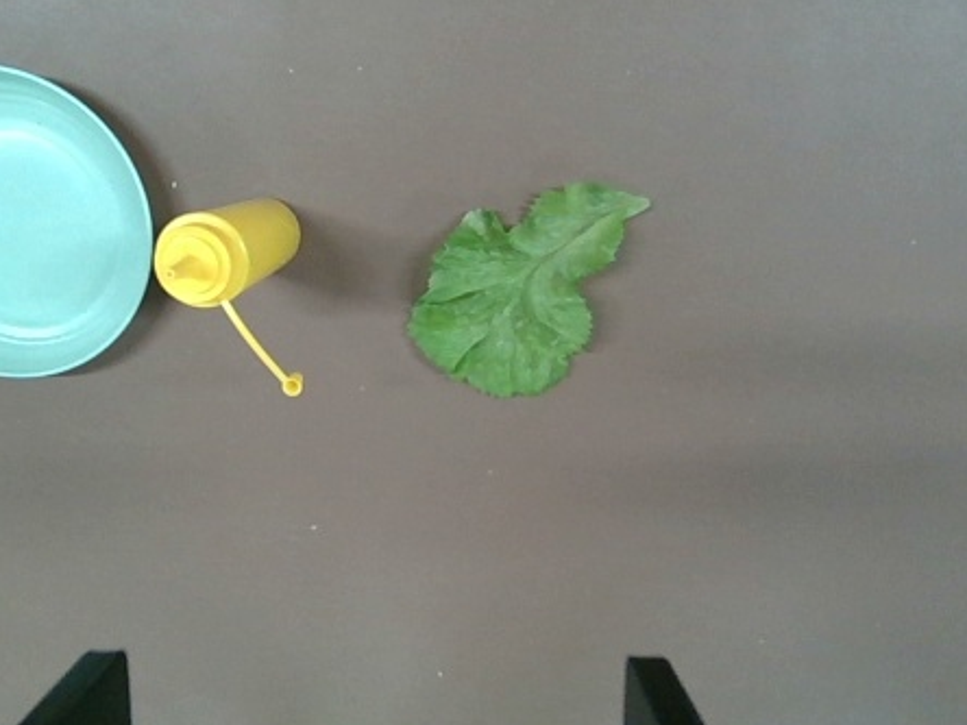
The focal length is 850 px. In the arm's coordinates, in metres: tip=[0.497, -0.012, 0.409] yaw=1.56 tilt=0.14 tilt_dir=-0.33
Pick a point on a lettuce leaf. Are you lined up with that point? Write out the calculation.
Lettuce leaf: pixel (517, 288)
Spot straight below the gripper: (445, 308)
Gap right in the picture ≈ 0.046 m
Gap up in the picture ≈ 0.013 m
Picture right, in the arm's axes = (cos(yaw), sin(yaw)) = (cos(1.56), sin(1.56)) = (0.011, 1.000)
Picture up, in the arm's axes = (-sin(yaw), cos(yaw)) = (-1.000, 0.011)
Move = gap right × picture right + gap up × picture up = 0.046 × (0.011, 1.000) + 0.013 × (-1.000, 0.011) = (-0.012, 0.046) m
Target = tip + move = (0.497, -0.012) + (-0.012, 0.046) = (0.485, 0.034) m
Distance to move = √((-0.012)² + 0.046²) = 0.048 m
Lined up (within 0.02 m)? 0.048 ≥ 0.02, so no
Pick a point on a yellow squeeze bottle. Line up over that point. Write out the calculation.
Yellow squeeze bottle: pixel (227, 253)
Spot straight below the gripper: (445, 308)
Gap right in the picture ≈ -0.101 m
Gap up in the picture ≈ 0.053 m
Picture right, in the arm's axes = (cos(yaw), sin(yaw)) = (cos(1.56), sin(1.56)) = (0.011, 1.000)
Picture up, in the arm's axes = (-sin(yaw), cos(yaw)) = (-1.000, 0.011)
Move = gap right × picture right + gap up × picture up = -0.101 × (0.011, 1.000) + 0.053 × (-1.000, 0.011) = (-0.054, -0.100) m
Target = tip + move = (0.497, -0.012) + (-0.054, -0.100) = (0.443, -0.112) m
Distance to move = √((-0.054)² + (-0.100)²) = 0.114 m
Already lined up (within 0.02 m)? 0.114 ≥ 0.02, so no
